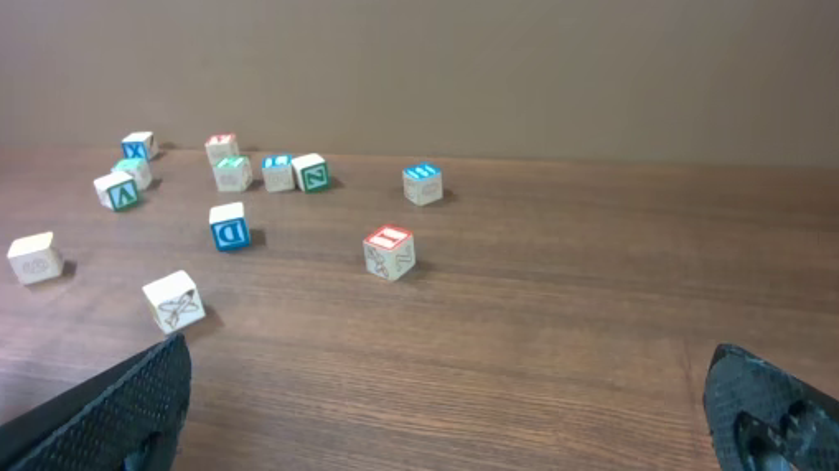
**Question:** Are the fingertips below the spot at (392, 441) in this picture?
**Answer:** Nope

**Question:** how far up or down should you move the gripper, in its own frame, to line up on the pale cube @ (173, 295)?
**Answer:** 164 millimeters down

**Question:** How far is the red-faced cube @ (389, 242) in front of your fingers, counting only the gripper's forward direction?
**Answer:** 286 millimeters

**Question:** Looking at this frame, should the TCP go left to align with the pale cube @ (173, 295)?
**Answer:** Yep

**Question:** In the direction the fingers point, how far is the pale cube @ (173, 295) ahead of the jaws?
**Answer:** 232 millimeters

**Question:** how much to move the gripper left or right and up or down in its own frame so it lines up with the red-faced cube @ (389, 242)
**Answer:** 48 millimeters to the left, 153 millimeters down

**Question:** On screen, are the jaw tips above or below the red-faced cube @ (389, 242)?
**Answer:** Below

